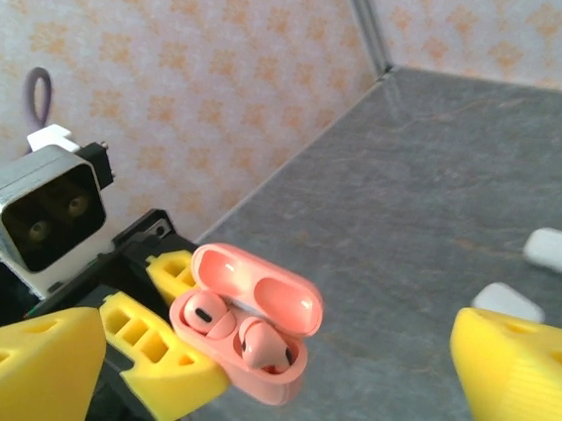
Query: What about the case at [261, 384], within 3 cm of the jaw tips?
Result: no
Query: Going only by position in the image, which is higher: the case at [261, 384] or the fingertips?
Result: the fingertips
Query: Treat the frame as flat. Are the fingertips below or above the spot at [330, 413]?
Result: above
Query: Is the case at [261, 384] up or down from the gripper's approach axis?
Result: down
